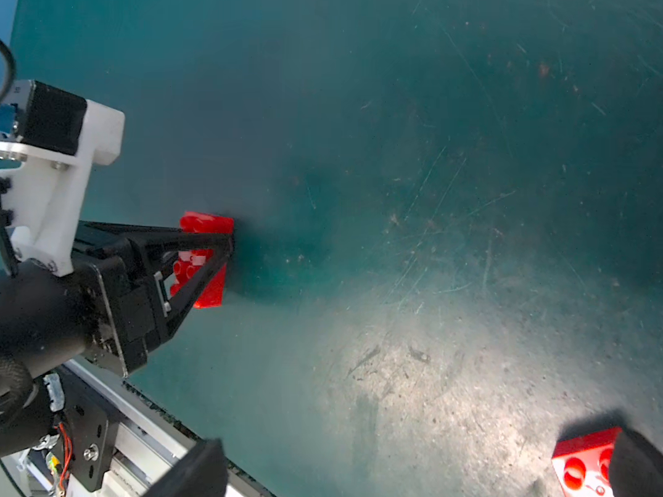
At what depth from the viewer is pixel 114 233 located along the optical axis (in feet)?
0.88

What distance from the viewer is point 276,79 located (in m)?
0.31

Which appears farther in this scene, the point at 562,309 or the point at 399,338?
the point at 399,338

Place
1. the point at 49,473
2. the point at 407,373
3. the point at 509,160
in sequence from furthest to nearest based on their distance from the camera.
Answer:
1. the point at 49,473
2. the point at 407,373
3. the point at 509,160

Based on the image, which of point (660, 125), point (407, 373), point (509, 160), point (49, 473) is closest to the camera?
point (660, 125)

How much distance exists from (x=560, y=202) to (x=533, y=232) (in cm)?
1.9

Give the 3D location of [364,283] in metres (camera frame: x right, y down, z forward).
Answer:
(0.023, 0.020, 0.261)

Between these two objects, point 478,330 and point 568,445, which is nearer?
point 568,445

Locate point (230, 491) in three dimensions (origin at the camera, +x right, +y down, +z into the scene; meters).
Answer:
(-0.068, 0.163, 0.324)

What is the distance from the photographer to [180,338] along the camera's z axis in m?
0.36

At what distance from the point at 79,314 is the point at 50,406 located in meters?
0.24

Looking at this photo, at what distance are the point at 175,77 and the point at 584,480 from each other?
0.40 m

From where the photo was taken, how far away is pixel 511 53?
0.21 m

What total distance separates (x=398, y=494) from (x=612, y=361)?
0.14 meters

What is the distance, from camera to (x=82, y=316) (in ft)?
0.82

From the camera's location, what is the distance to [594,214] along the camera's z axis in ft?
0.60

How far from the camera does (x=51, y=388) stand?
43.5 cm

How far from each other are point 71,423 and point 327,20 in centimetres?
39.9

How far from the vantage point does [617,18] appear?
0.586 ft

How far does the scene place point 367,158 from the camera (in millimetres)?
262

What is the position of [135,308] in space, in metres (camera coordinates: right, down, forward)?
(-0.104, 0.030, 0.251)

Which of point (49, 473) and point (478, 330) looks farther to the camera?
point (49, 473)

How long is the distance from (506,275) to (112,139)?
22.6 centimetres
